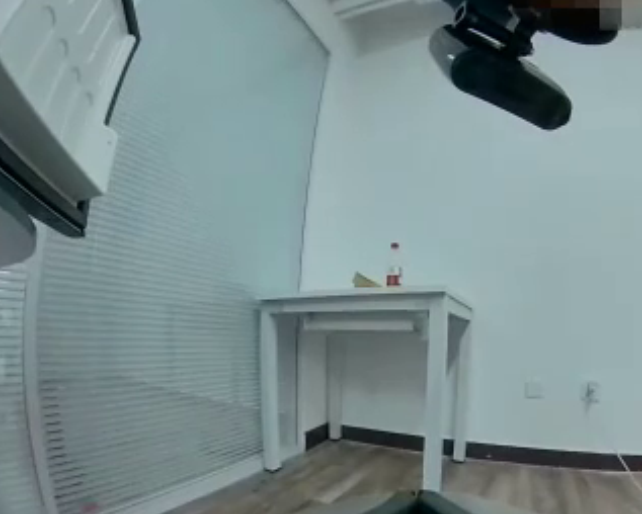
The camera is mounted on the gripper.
Question: What is the true 3D distance from the spot at [383, 175] to the spot at [549, 272]? Use a full sentence.
Answer: Taking depth into account, the spot at [383, 175] and the spot at [549, 272] are 1027 millimetres apart.

Question: Camera-to-spot at [562, 415] range? Use a full sentence.
Answer: Seen from the camera, the spot at [562, 415] lies at a depth of 940 millimetres.

Question: Now determine: the spot at [383, 175] or the spot at [375, 476], which is farther from the camera? Use a full sentence.
Answer: As for the spot at [383, 175] and the spot at [375, 476], the farther away is the spot at [383, 175].

